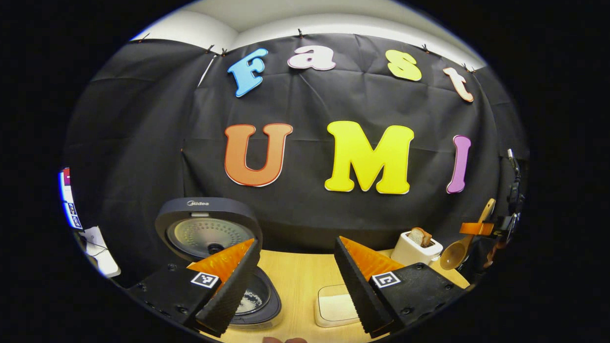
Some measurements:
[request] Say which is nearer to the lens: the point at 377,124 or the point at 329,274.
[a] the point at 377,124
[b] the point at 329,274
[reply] [b] the point at 329,274
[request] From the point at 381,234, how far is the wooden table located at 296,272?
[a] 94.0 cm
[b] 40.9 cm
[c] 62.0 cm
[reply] [b] 40.9 cm
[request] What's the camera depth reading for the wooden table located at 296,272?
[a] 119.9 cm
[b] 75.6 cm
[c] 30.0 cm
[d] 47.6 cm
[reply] [d] 47.6 cm
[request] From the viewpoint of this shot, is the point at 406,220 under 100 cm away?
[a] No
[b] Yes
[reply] [b] Yes
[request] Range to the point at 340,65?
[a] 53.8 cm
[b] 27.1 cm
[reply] [a] 53.8 cm
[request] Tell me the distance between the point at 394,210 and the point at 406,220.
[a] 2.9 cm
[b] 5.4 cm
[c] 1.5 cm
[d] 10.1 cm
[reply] [d] 10.1 cm
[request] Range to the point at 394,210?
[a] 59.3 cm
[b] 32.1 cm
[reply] [a] 59.3 cm
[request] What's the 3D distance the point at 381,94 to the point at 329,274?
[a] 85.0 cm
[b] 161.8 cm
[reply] [a] 85.0 cm
